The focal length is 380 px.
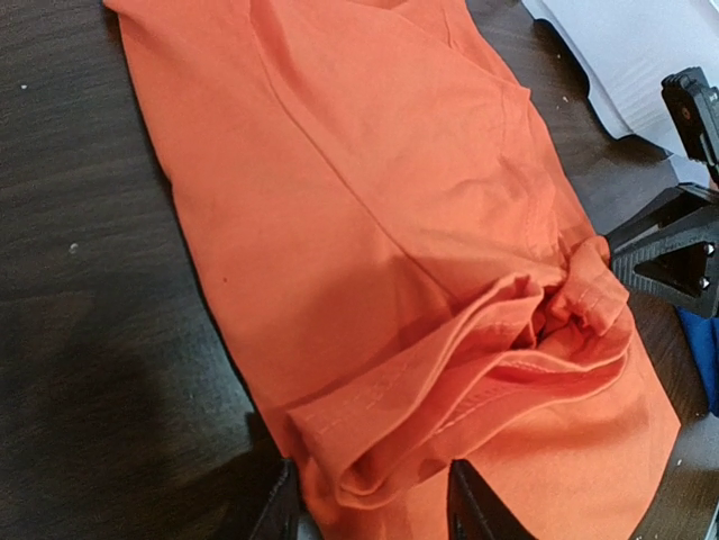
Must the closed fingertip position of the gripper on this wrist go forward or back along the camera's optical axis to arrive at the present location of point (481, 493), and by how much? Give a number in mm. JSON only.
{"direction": "back", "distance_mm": 21}

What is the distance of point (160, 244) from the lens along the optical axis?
114 mm

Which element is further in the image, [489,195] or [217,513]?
[489,195]

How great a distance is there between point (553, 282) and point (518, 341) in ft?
0.118

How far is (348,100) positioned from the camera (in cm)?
15.1

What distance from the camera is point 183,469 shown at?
9.9 centimetres

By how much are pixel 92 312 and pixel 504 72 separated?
273mm

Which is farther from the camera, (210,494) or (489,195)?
(489,195)

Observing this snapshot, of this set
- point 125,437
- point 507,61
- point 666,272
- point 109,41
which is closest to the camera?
point 125,437

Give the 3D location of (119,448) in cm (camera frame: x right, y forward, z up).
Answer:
(-7.7, 9.1, -5.1)

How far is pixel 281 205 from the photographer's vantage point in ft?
0.407

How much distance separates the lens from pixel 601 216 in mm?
254

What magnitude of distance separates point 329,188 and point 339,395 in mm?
73

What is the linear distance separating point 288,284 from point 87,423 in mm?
81

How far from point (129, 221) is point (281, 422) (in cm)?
8.5

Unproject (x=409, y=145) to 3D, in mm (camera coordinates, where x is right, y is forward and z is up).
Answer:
(18, 160, 60)

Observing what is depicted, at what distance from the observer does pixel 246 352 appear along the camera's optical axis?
4.43 inches

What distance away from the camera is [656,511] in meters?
0.209

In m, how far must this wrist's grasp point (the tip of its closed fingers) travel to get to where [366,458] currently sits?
0.006

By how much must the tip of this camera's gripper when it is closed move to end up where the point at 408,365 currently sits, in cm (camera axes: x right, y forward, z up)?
(1.0, 1.5, 2.9)

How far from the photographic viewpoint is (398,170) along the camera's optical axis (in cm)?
15.2

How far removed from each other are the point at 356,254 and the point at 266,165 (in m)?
0.045

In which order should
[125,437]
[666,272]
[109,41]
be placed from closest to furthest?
[125,437], [109,41], [666,272]

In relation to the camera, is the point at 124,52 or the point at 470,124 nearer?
the point at 124,52

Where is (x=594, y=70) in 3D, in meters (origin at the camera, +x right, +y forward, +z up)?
(0.229, 0.295, 0.214)

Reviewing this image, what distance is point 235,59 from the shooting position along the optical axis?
13.1 centimetres

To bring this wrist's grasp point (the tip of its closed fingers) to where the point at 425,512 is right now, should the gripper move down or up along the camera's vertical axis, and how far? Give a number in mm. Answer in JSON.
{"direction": "down", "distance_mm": 23}
